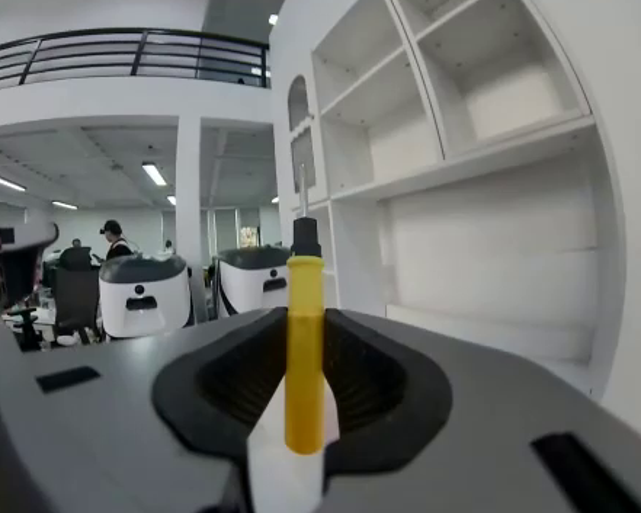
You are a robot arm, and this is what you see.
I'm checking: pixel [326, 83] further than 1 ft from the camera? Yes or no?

Yes.

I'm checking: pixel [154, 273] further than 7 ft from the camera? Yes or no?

No.

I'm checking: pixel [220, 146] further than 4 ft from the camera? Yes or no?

Yes.

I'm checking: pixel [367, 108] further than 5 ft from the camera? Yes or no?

No.

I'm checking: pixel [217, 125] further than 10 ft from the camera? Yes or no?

No.

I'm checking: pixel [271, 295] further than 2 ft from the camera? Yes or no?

Yes.

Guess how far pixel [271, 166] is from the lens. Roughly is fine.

12 ft.

